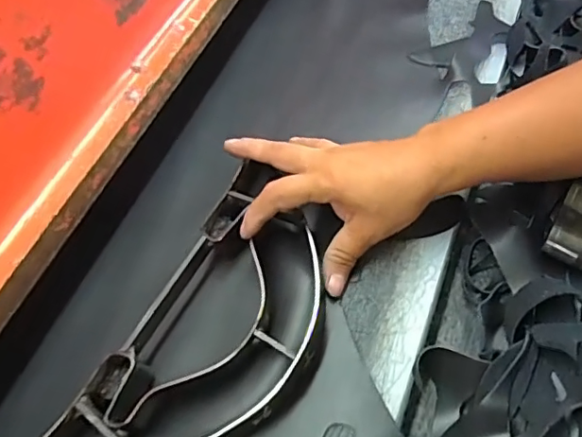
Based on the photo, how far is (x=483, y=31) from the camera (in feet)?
1.63

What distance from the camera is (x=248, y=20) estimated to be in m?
0.57

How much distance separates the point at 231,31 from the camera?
562mm

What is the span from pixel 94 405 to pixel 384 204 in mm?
220

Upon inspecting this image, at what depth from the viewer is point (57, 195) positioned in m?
0.41

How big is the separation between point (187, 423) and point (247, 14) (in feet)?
1.29

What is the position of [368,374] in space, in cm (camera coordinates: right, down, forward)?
(5.6, 10.3, 37.1)

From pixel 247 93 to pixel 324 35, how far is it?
103 millimetres

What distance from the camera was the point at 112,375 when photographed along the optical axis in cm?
39.4

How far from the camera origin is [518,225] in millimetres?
406

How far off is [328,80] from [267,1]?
14.8 cm

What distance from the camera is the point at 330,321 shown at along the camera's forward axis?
39.6 centimetres

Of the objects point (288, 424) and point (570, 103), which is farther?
point (288, 424)

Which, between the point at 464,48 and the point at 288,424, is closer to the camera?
the point at 288,424

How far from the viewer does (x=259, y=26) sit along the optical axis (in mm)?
559

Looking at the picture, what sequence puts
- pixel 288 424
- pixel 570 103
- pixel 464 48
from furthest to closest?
1. pixel 464 48
2. pixel 288 424
3. pixel 570 103

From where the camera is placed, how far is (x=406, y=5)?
1.780 ft

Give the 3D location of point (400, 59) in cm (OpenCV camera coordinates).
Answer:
(10.9, -15.8, 50.1)

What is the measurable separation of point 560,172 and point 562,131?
1.45 inches

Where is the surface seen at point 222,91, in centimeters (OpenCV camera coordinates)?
(-6.2, -12.4, 52.4)

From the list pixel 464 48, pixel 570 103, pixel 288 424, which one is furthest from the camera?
pixel 464 48

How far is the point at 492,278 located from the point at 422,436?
0.13 m

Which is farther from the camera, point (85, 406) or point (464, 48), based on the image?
point (464, 48)
